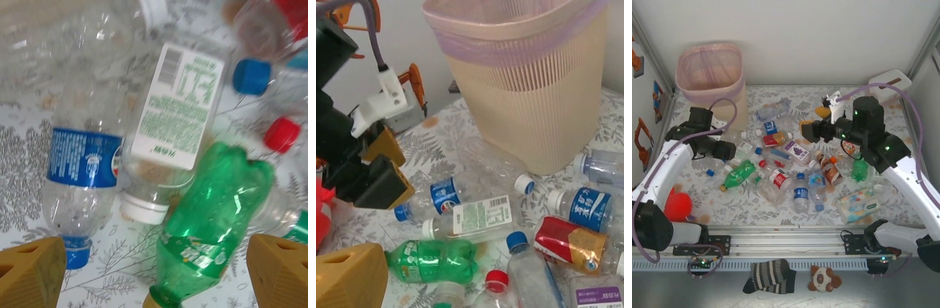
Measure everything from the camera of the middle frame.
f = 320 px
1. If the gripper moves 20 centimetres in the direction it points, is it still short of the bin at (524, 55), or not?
yes
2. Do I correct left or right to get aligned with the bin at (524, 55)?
right
